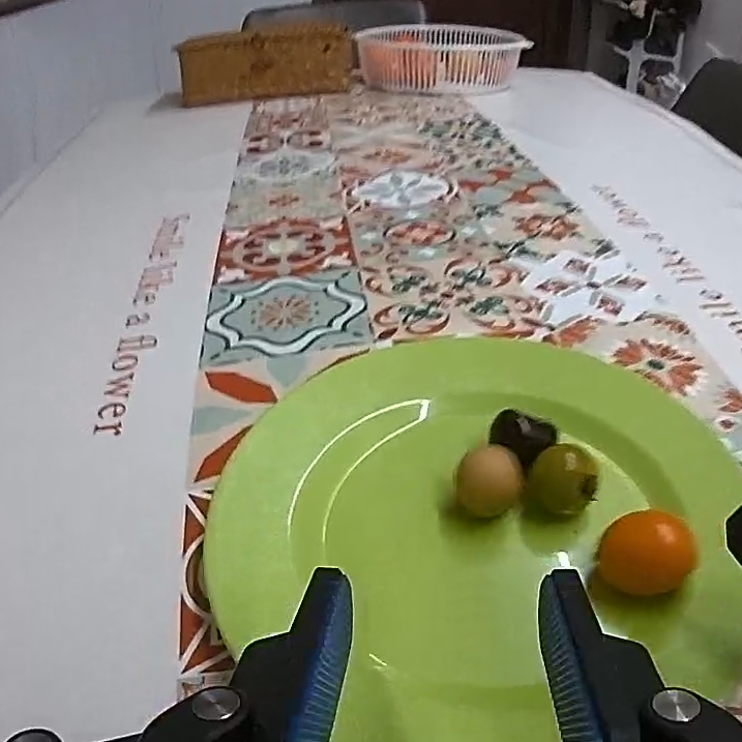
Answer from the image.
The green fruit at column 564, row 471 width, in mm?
About 28 millimetres, judging by the image.

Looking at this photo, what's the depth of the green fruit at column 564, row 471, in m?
Estimated at 0.243 metres.

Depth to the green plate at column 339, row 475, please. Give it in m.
About 0.265 metres from the camera.

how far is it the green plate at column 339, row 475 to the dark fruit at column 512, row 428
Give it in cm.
My estimate is 7.5 centimetres.

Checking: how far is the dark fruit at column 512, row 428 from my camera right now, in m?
About 0.261 metres from the camera.

